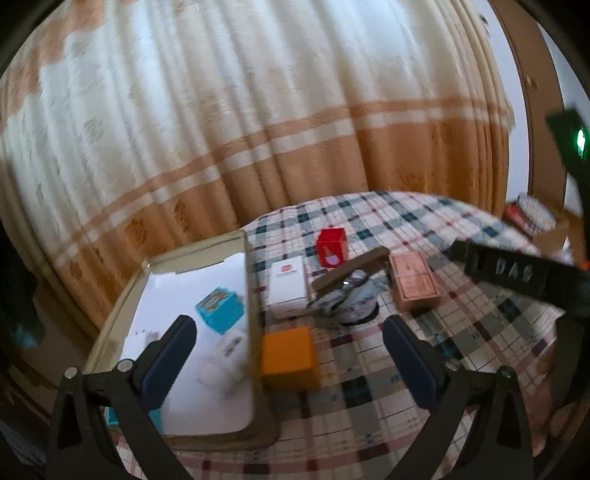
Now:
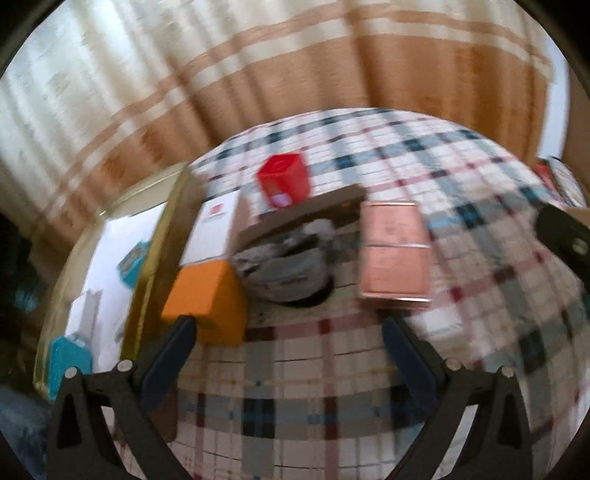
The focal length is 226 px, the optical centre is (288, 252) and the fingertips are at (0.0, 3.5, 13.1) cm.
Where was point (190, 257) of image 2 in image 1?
[274, 300]
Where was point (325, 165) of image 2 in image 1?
[351, 237]
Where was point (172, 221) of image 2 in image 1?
[248, 275]
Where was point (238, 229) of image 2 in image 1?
[307, 281]
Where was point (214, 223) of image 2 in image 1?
[289, 277]
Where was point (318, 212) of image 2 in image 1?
[364, 264]
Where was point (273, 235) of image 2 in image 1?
[338, 280]
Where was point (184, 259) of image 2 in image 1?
[268, 301]
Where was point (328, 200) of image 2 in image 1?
[368, 257]
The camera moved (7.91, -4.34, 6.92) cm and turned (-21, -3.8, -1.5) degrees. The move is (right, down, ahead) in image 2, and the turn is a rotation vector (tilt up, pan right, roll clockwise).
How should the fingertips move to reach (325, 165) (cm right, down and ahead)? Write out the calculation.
Match in image 1: (351, 237)
Lens distortion: small
Corrected for the turn = (351, 237) rotated by (21, 3.8, 1.5) degrees = (376, 148)
Shift in x = 376 - 325 = 51 px
Pixels from centre = 376 - 288 = 88 px
Depth = (focal length · move right - pixels from centre · move ahead) / shift = (226 · 7.91 - 88 · 6.92) / 51 = (1787.66 - 608.96) / 51 = 1178.7 / 51 = 23.1 cm
Right of the camera ≈ 4.0 cm
Down from the camera ≈ -9.5 cm
Offset = (right, down, depth) - fingertips = (4.0, -9.5, 23.1) - (0.0, 3.5, 13.1) = (4.0, -13.0, 10.0) cm
Would the fingertips close on that exact spot? no
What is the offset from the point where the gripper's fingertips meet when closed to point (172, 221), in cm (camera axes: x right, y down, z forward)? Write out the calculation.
Match in image 1: (248, 275)
Lens distortion: too large to triangulate
Depth by eye ≈ 18.2 cm
Right of the camera ≈ -10.3 cm
Down from the camera ≈ -2.8 cm
Offset = (right, down, depth) - fingertips = (-10.3, -2.8, 18.2) - (0.0, 3.5, 13.1) = (-10.3, -6.3, 5.1) cm
Would the fingertips close on that exact spot? no
